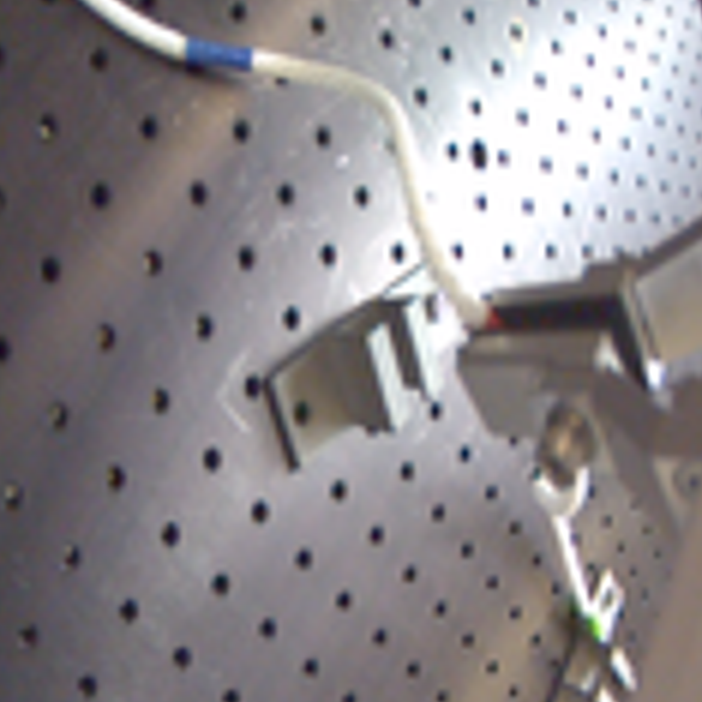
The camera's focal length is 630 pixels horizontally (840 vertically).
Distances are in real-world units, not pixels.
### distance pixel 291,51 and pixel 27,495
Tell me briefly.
Straight-line distance, pixel 291,51 to pixel 27,495: 0.152 metres.

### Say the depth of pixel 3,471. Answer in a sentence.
The range from the camera to pixel 3,471 is 0.174 metres.

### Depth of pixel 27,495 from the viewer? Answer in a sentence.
Pixel 27,495 lies at roughly 0.179 metres from the camera.

